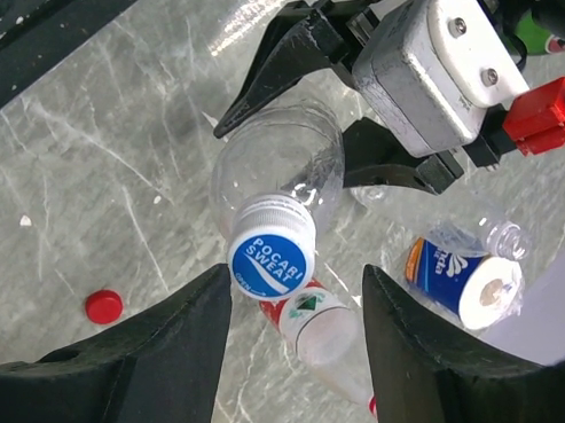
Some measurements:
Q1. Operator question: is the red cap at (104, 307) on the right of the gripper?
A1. no

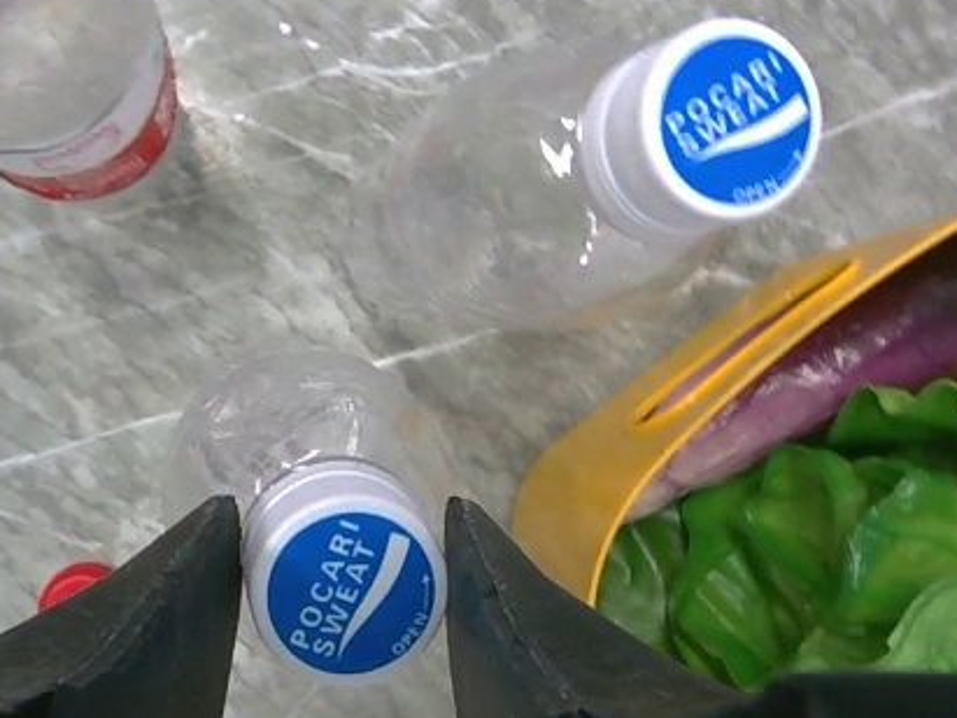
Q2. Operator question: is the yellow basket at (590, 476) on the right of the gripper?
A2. yes

